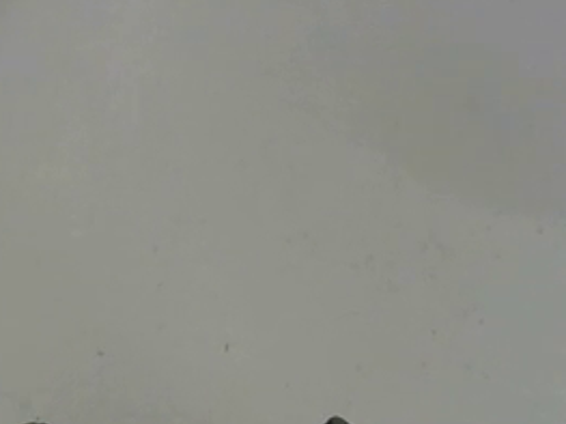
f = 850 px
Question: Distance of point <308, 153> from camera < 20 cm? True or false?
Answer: False

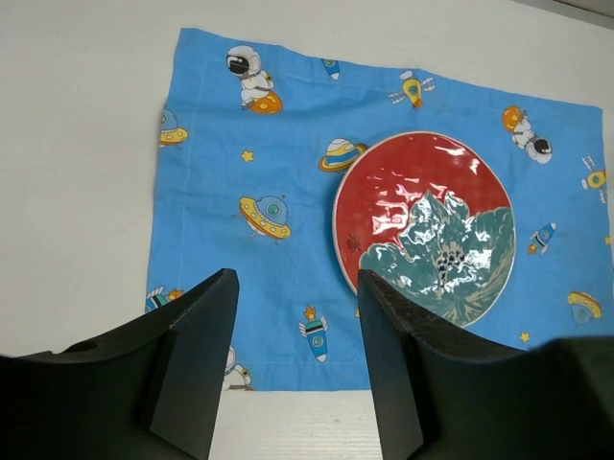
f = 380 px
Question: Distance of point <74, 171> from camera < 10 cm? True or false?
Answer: False

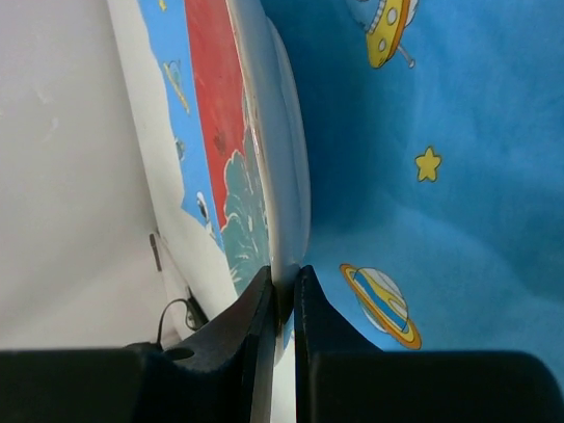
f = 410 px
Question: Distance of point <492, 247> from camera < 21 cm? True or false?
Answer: True

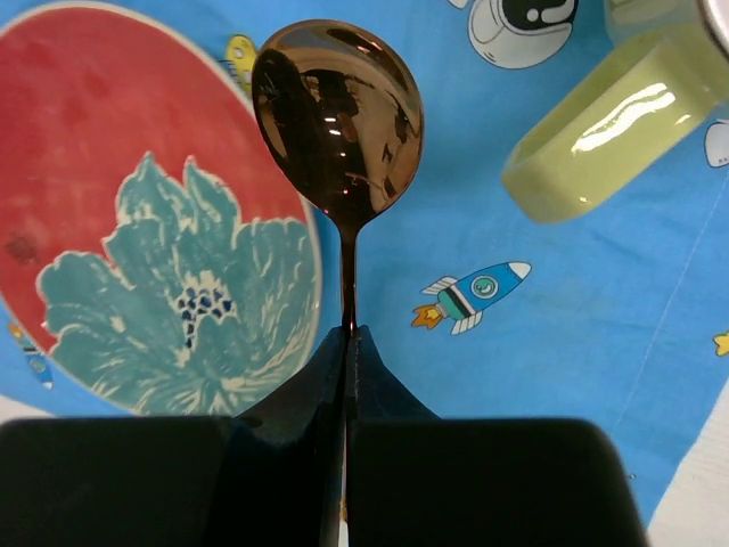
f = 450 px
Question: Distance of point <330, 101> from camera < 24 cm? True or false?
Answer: True

